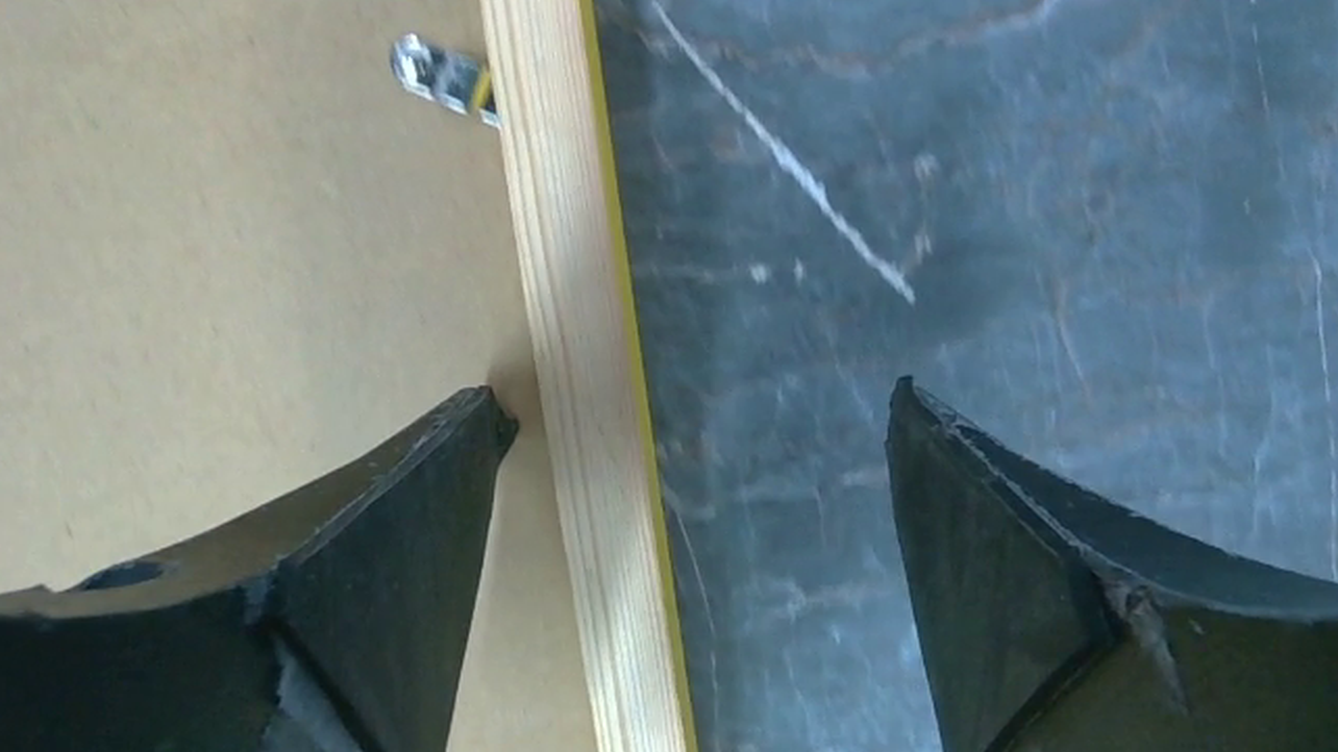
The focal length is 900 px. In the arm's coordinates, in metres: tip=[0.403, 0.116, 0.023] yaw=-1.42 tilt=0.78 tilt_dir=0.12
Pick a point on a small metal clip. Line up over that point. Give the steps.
Small metal clip: at (438, 73)
Spot straight below the gripper: (690, 388)
Gap right in the picture ≈ -0.043 m
Gap up in the picture ≈ 0.055 m
Picture right, in the arm's axes = (cos(yaw), sin(yaw)) = (cos(-1.42), sin(-1.42)) = (0.150, -0.989)
Picture up, in the arm's axes = (-sin(yaw), cos(yaw)) = (0.989, 0.150)
Move = gap right · picture right + gap up · picture up = -0.043 · (0.150, -0.989) + 0.055 · (0.989, 0.150) = (0.048, 0.051) m
New position = tip + move = (0.403, 0.116) + (0.048, 0.051) = (0.451, 0.167) m
Length of the move = √(0.048² + 0.051²) = 0.070 m
Lined up before moving (within 0.02 m)? 0.070 ≥ 0.02, so no
